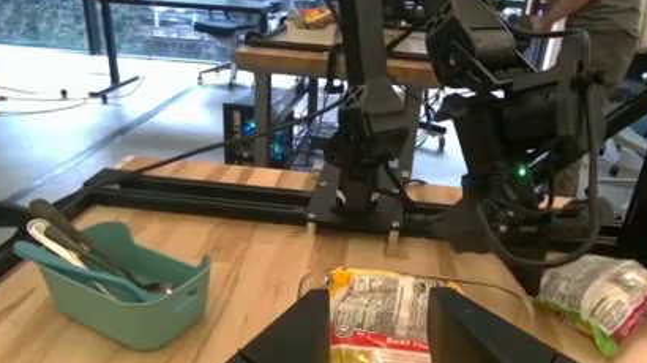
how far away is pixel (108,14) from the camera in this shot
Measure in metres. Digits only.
4.410
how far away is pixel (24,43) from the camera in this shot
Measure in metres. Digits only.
4.890
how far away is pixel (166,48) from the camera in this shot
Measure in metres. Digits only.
4.761
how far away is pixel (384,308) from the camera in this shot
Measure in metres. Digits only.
0.347
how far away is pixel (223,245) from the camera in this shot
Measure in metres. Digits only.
0.624
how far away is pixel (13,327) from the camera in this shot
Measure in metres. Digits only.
0.469
